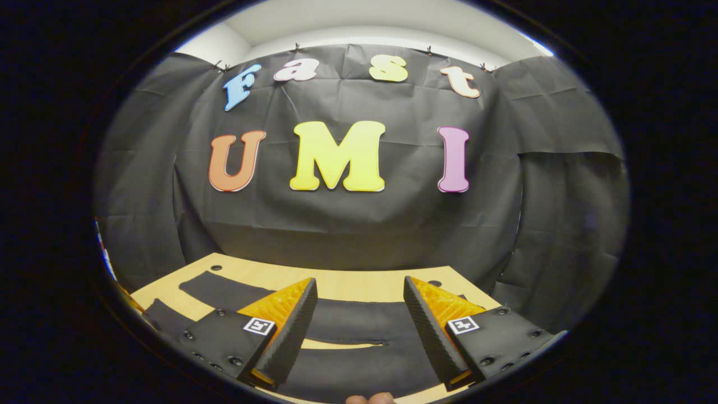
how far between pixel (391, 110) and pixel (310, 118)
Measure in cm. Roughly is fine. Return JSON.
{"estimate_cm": 33}
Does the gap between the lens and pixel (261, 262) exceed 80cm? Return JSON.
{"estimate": false}
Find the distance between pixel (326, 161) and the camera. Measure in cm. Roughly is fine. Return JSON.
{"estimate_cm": 65}
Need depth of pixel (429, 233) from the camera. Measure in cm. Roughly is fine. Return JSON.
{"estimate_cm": 72}
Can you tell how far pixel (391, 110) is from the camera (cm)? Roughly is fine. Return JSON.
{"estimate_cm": 63}
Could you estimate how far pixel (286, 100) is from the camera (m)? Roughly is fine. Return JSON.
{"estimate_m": 0.61}
